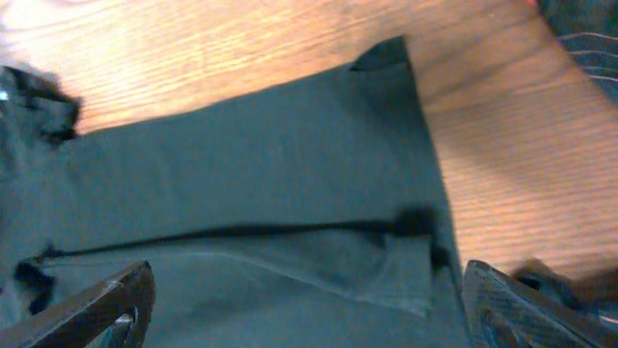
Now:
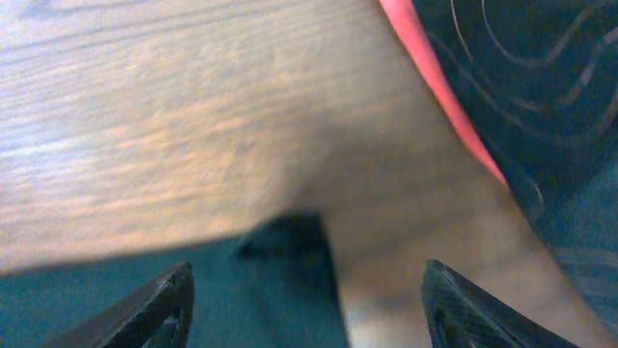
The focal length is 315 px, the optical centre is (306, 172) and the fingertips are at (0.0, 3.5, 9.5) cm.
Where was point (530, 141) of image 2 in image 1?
out of view
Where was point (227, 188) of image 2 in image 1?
[340, 36]
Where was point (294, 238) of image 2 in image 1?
[386, 57]
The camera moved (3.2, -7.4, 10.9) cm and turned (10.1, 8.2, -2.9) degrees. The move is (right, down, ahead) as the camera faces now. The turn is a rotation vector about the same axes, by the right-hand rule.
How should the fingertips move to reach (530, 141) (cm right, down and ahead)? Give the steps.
Same point in image 1: out of view, so can't triangulate
Depth ≈ 13.8 cm
Right of the camera ≈ 10.0 cm
Down from the camera ≈ -1.4 cm
Offset = (right, down, depth) - fingertips = (10.0, -1.4, 13.8) - (0.0, 3.5, 9.5) = (10.0, -4.9, 4.3) cm
Would closing now pinch that exact spot? no
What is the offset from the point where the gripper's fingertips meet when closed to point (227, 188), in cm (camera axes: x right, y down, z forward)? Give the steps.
Same point in image 1: (340, 36)
Lens distortion: small
With the camera's turn undone = (340, 36) rotated by (-10.1, -8.2, 2.9) degrees = (299, 99)
Shift in y = 99 - 188 = -89 px
Pixels from centre = 99 - 172 = -73 px
Depth = (focal length × move down - pixels from centre × move ahead) / shift = (315 × (-7.4) - (-73) × 10.9) / (-89) = (-2331 - (-795.7)) / (-89) = -1535.3 / (-89) = 17.3 cm
Right of the camera = (x - centre x) × depth / focal length = (227 - 306) × 17.3 / 315 = -4.3 cm
Down from the camera = (y - centre y) × depth / focal length = (188 - 172) × 17.3 / 315 = 0.9 cm
Offset = (right, down, depth) - fingertips = (-4.3, 0.9, 17.3) - (0.0, 3.5, 9.5) = (-4.3, -2.6, 7.8) cm
Would closing now pinch that exact spot? no
